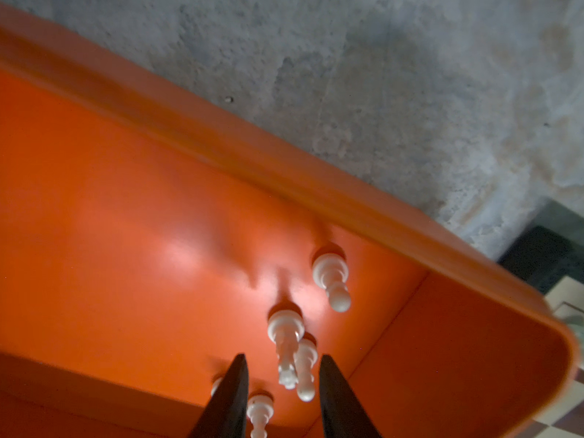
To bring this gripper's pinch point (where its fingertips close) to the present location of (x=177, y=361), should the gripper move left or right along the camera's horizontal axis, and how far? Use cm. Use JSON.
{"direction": "left", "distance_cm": 5.6}

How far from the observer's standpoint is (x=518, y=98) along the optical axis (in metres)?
0.09

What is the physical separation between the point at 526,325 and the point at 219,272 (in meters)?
0.10

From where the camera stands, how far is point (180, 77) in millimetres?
84

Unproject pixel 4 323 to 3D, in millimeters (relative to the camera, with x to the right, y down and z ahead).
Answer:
(-139, 47, 112)

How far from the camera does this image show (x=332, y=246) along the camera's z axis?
107 millimetres

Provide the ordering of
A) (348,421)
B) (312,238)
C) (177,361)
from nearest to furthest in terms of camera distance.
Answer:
1. (348,421)
2. (312,238)
3. (177,361)

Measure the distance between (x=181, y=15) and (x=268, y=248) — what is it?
3.19 inches

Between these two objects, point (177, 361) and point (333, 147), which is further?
point (177, 361)

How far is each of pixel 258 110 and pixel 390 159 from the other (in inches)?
2.11

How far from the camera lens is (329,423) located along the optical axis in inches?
3.06

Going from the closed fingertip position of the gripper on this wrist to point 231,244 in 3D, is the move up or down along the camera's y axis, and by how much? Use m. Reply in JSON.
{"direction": "up", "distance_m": 0.043}

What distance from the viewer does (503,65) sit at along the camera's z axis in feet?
0.29

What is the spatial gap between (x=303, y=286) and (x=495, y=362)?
0.07 metres

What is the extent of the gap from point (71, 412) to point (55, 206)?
12.5 centimetres

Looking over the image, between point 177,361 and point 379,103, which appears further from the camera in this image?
point 177,361

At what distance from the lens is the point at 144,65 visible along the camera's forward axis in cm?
8.2

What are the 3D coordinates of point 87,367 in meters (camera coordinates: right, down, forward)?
(-0.109, 0.074, 0.125)

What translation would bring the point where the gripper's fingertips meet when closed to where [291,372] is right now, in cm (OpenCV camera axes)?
(0.4, 0.3, 0.3)

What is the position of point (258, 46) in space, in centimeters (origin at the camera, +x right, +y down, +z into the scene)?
(-1.1, -5.3, 8.3)

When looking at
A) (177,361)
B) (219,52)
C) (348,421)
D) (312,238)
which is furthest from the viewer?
(177,361)

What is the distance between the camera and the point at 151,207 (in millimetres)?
97

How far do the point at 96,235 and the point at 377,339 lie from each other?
13.9 centimetres

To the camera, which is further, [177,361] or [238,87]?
[177,361]

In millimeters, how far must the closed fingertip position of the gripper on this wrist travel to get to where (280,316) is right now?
24

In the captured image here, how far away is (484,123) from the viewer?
96mm

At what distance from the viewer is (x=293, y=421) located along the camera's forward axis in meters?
0.15
